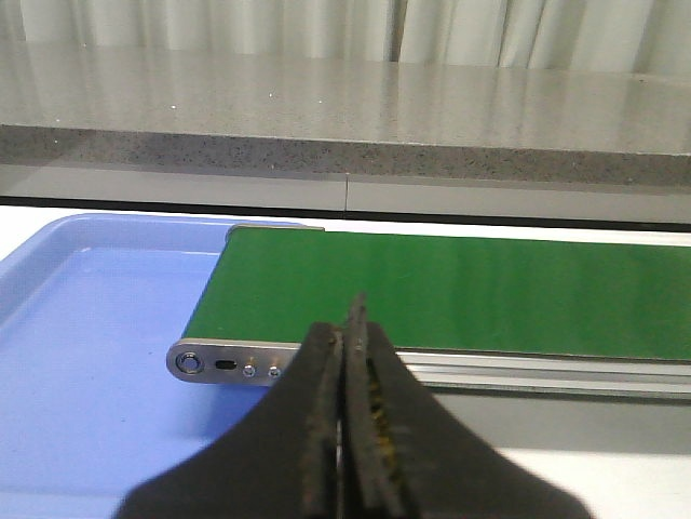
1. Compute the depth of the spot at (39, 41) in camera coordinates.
It's roughly 1.028 m from the lens.
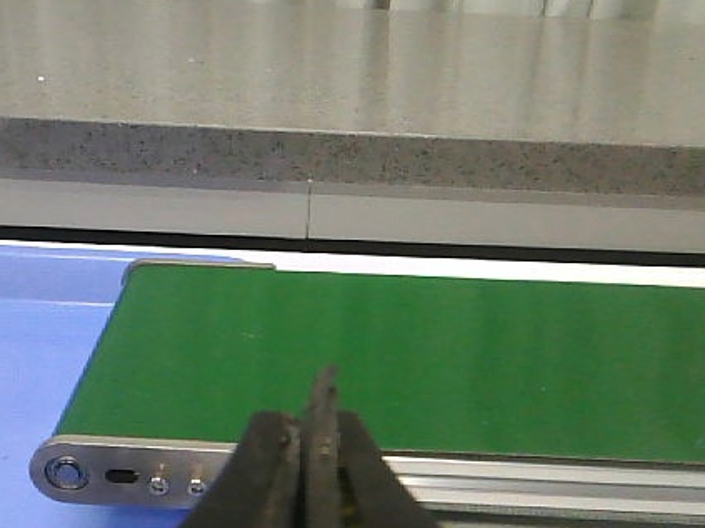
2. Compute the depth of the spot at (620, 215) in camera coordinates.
It's roughly 0.631 m from the lens.
